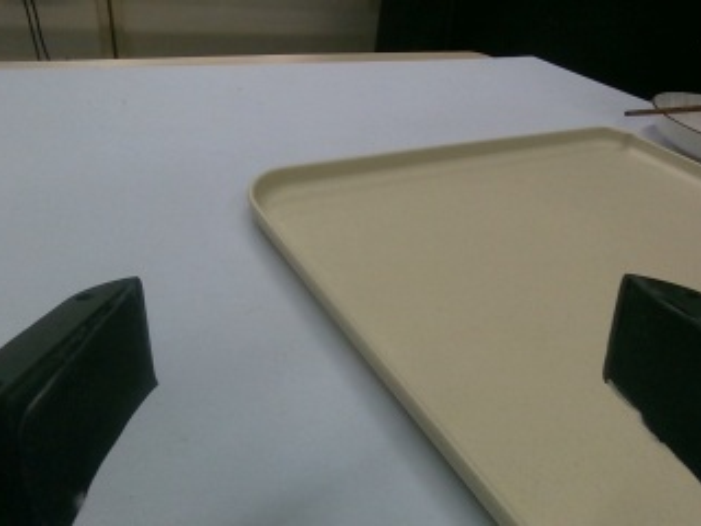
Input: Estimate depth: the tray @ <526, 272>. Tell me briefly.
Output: The depth is 10.1 inches.
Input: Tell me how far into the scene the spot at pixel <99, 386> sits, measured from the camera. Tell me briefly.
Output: It's roughly 2.7 inches from the lens.
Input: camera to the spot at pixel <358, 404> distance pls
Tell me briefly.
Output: Roughly 6.9 inches from the viewpoint.
